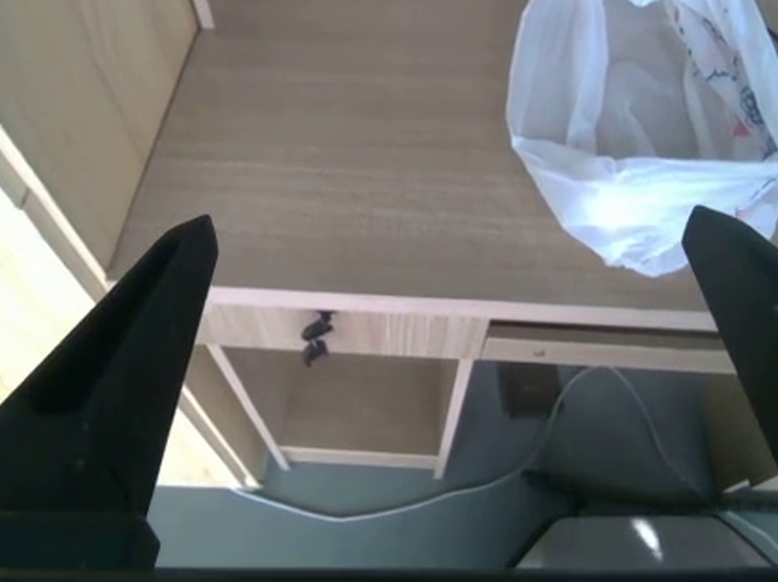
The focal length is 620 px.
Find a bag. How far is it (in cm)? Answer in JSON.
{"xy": [654, 118], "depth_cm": 58.1}
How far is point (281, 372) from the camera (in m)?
0.984
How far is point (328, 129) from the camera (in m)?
0.586
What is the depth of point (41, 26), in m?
0.391
